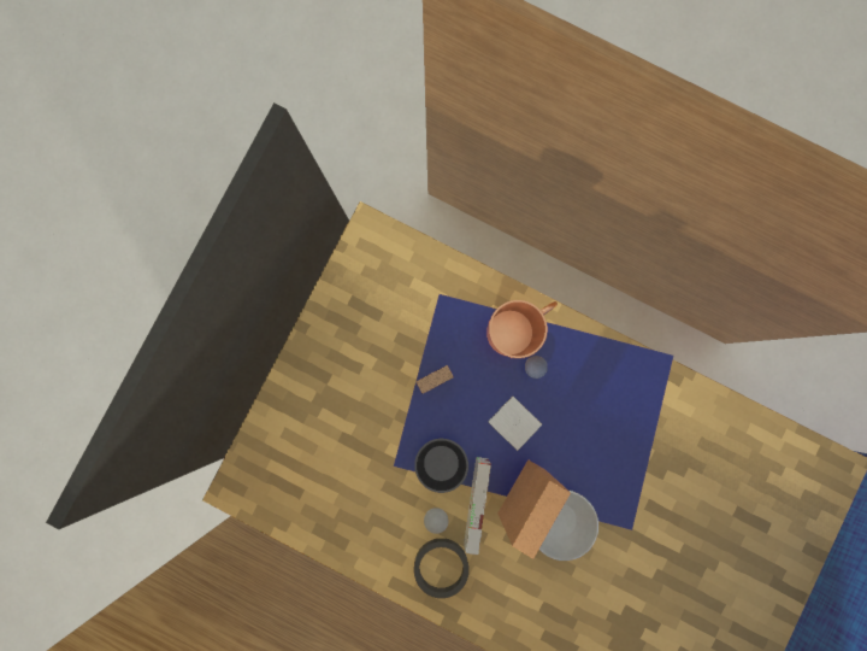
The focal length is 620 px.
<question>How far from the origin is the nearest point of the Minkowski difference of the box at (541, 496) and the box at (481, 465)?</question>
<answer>Roughly 3.0cm</answer>
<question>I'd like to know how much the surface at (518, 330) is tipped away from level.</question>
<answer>Roughly 0 degrees</answer>
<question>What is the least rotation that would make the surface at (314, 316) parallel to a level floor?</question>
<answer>Roughly 0 degrees</answer>
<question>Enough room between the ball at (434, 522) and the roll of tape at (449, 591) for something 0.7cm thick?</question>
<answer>Yes</answer>
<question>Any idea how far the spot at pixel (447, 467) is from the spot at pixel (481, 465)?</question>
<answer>Roughly 7.8cm</answer>
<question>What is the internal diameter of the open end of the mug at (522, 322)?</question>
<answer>Roughly 8.9cm</answer>
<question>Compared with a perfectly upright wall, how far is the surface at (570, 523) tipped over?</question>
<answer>Roughly 88 degrees</answer>
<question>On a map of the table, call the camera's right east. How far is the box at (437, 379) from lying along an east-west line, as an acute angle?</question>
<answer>Roughly 28 degrees</answer>
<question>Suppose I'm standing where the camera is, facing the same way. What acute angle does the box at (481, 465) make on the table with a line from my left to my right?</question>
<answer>Roughly 82 degrees</answer>
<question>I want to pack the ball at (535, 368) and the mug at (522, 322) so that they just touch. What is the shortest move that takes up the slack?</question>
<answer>Roughly 1.2cm</answer>
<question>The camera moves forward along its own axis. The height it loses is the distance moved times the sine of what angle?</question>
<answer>Roughly 86 degrees</answer>
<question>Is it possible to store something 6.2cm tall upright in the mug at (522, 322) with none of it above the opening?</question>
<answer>Yes</answer>
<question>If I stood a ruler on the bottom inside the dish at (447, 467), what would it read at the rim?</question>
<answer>Roughly 2.5cm</answer>
